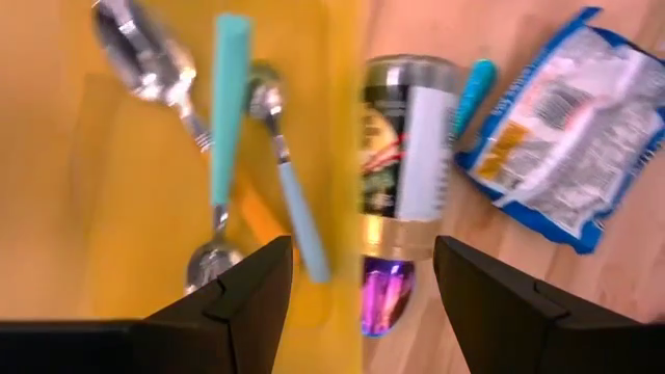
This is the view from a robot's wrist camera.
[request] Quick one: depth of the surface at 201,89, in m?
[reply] 0.214
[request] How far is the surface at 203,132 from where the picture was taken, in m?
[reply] 0.214
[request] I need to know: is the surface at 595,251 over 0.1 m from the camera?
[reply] yes
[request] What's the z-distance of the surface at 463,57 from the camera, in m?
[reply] 0.232
